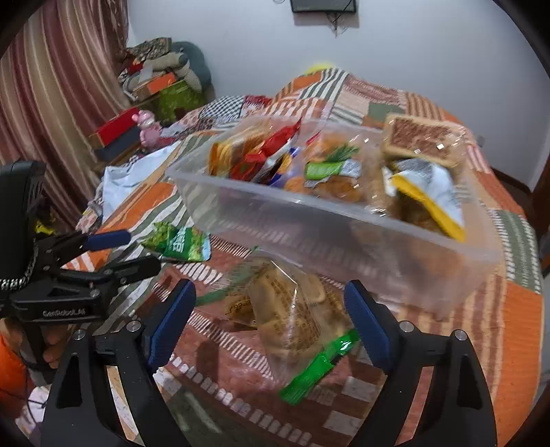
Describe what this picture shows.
A black gripper is around a crinkly brown and green packet on a patterned cover, in front of a clear plastic bin of colourful packets, with curtains and a pale wall behind.
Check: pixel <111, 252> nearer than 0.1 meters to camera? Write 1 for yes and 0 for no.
0
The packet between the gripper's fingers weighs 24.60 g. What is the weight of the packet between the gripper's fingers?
24.60 g
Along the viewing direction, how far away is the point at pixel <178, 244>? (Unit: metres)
About 0.184 meters.
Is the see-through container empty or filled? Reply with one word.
Filled
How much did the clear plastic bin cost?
Can't tell from the photo.
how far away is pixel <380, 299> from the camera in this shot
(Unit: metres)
About 0.141 meters.
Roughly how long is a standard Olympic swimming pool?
An Olympic swimming pool is 50 metres long.
